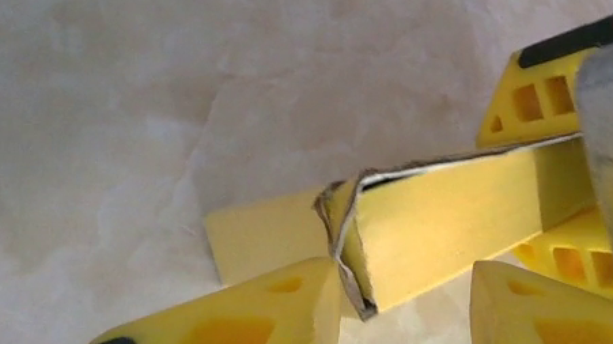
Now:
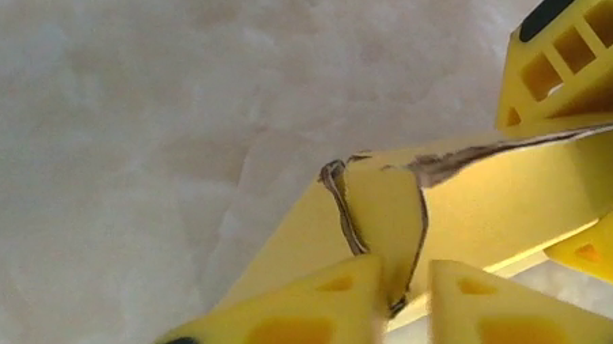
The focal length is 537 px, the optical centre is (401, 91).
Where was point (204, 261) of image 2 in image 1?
[171, 189]
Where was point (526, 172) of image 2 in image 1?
moved
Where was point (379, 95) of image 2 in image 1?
[346, 47]
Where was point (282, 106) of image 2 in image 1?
[250, 56]
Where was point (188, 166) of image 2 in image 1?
[160, 107]
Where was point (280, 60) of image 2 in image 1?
[251, 14]
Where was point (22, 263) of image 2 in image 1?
[12, 183]
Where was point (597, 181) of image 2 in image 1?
moved
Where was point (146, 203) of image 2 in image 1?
[120, 138]
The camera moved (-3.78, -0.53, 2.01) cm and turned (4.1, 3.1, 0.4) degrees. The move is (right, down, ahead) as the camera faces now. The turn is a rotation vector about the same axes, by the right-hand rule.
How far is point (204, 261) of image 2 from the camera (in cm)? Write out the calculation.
In image 1: (171, 189)
Lens distortion: small
Without the rotation = (171, 189) rotated by (-4.1, -3.1, -0.4) degrees = (133, 234)
Shift in x = 133 - 204 = -71 px
Pixels from centre = 133 - 401 = -268 px
Depth = (focal length * move right - pixels from centre * move ahead) / shift = (537 * (-3.78) - (-268) * 2.01) / (-71) = (-2029.86 - (-538.68)) / (-71) = -1491.18 / (-71) = 21.0 cm
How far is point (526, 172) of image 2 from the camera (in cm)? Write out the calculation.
In image 1: it moved, so can't triangulate
Estimated depth ≈ 11.4 cm
